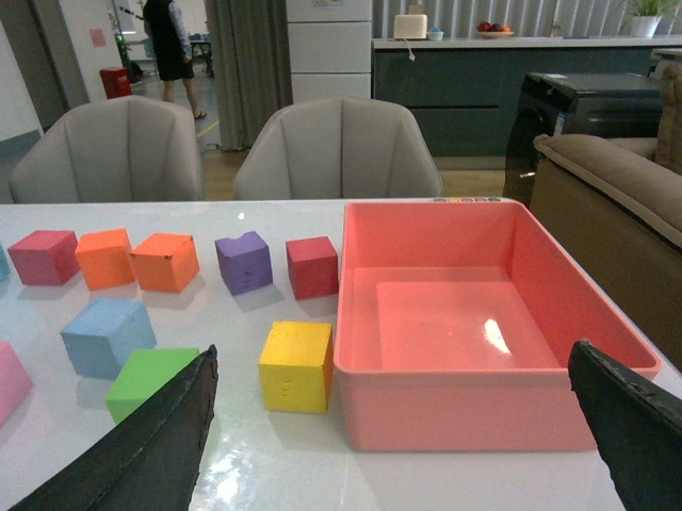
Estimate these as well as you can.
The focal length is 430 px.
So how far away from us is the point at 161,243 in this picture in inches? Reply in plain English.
23.2 in, roughly.
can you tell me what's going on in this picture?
a pinkish-red open bin sits on a white table next to a bunch of colorful blocks, with dark gripper fingers in the foreground and chairs, a counter and a person standing in the background.
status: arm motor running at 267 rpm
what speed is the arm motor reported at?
the arm motor is reported at 267 rpm.
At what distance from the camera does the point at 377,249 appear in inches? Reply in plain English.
About 24.5 in.
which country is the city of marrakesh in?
morocco
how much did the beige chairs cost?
i can't tell the price of the chairs from a photo.
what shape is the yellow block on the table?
it's shaped like a cube or a box.
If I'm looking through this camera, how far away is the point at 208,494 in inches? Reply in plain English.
Roughly 13.4 in from the viewpoint.
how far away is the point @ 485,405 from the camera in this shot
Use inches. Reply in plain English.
About 12.9 in from the camera.
